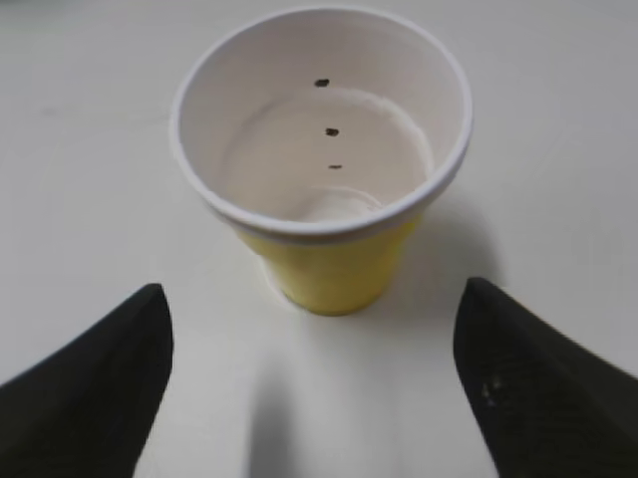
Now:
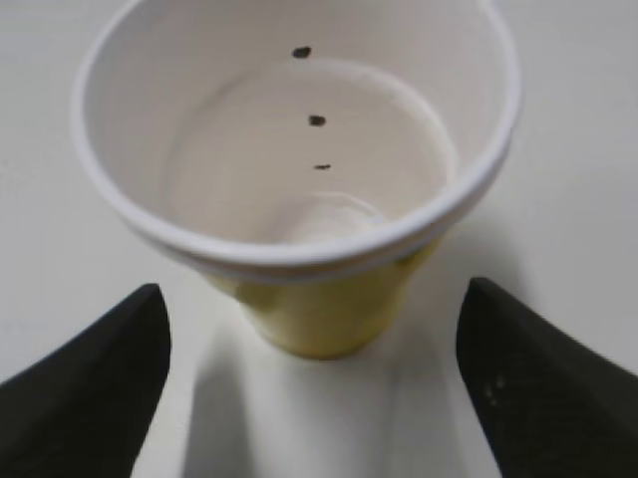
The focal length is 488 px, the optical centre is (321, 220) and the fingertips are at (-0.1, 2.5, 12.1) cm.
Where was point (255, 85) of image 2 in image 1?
[288, 106]
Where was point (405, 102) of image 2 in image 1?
[397, 119]
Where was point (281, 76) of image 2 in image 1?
[307, 99]
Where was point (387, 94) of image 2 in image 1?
[384, 113]
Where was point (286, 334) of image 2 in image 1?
[306, 292]
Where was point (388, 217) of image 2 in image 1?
[382, 203]
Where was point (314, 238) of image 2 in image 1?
[326, 220]
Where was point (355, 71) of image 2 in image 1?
[361, 96]
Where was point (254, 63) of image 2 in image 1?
[288, 90]
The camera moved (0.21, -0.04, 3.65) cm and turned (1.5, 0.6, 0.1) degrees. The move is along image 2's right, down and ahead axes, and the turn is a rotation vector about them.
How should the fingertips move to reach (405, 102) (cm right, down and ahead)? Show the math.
Same point in image 1: (397, 119)
Lens distortion: small
With the camera's turn undone = (397, 119) rotated by (-1.5, -0.6, -0.1) degrees = (391, 132)
Parallax in y = 132 - 102 = 30 px
Pixels from centre = 132 - 220 = -88 px
Depth = (focal length * move down - pixels from centre * move ahead) / parallax = (488 * (-0.04) - (-88) * 3.65) / 30 = (-19.52 - (-321.2)) / 30 = 301.68 / 30 = 10.1 cm
Right of the camera = (x - centre x) * depth / focal length = (405 - 321) * 10.1 / 488 = 1.7 cm
Down from the camera = (y - centre y) * depth / focal length = (102 - 220) * 10.1 / 488 = -2.4 cm
Offset = (right, down, depth) - fingertips = (1.7, -2.4, 10.1) - (-0.1, 2.5, 12.1) = (1.8, -4.9, -2.0) cm
Between the fingers? no
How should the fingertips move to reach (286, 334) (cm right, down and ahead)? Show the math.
Same point in image 1: (306, 292)
Lens distortion: small
With the camera's turn undone = (306, 292) rotated by (-1.5, -0.6, -0.1) degrees = (301, 305)
Parallax in y = 305 - 334 = -29 px
Pixels from centre = 305 - 220 = 85 px
Depth = (focal length * move down - pixels from centre * move ahead) / parallax = (488 * (-0.04) - 85 * 3.65) / (-29) = (-19.52 - 310.25) / (-29) = -329.77 / (-29) = 11.4 cm
Right of the camera = (x - centre x) * depth / focal length = (286 - 321) * 11.4 / 488 = -0.8 cm
Down from the camera = (y - centre y) * depth / focal length = (334 - 220) * 11.4 / 488 = 2.7 cm
Offset = (right, down, depth) - fingertips = (-0.8, 2.7, 11.4) - (-0.1, 2.5, 12.1) = (-0.7, 0.2, -0.7) cm
Between the fingers? yes
